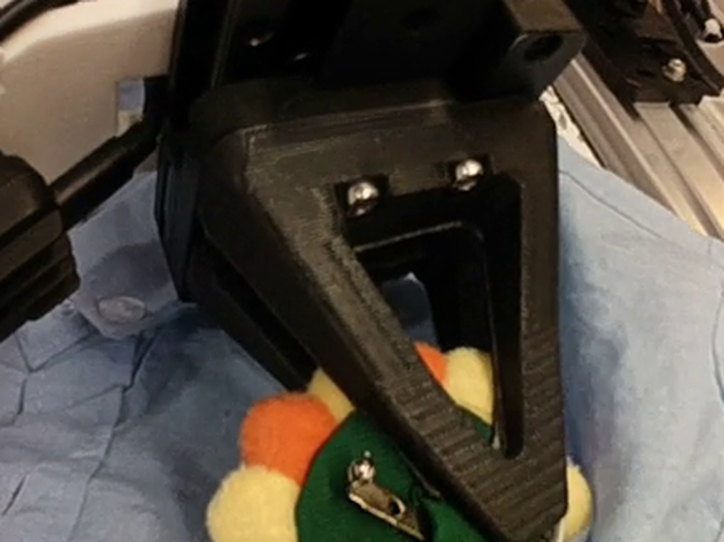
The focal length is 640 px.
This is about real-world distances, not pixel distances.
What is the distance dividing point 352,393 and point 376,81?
1.97 inches

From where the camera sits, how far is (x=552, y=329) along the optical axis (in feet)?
0.347

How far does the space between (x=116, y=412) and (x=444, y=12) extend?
0.372ft

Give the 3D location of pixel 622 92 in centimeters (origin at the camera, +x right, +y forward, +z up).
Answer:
(11.8, 26.6, 8.1)

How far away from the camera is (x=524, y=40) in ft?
0.320

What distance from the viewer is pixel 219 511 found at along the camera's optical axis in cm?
9.1

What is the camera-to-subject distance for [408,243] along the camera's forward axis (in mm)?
115

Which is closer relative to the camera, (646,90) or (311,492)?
(311,492)

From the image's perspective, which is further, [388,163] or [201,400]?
[201,400]

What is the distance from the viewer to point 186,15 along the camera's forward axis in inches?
3.62

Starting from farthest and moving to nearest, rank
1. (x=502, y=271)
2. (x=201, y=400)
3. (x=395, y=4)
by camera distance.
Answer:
1. (x=201, y=400)
2. (x=502, y=271)
3. (x=395, y=4)

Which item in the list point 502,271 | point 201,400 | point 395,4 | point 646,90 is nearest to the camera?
point 395,4

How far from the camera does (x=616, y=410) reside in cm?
13.7

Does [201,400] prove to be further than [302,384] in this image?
Yes

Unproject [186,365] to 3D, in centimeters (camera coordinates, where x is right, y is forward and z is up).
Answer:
(-4.4, 15.5, -2.4)

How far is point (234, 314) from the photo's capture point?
122mm

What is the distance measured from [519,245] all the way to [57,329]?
0.385 feet

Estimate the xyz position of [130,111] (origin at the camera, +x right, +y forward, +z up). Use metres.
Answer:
(-0.043, 0.110, 0.029)

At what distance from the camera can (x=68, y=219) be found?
3.97 inches

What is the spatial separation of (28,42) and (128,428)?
3.55 inches

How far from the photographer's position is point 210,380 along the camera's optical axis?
0.502 ft

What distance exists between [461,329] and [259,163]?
5.4 cm

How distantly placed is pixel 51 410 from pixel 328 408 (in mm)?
81
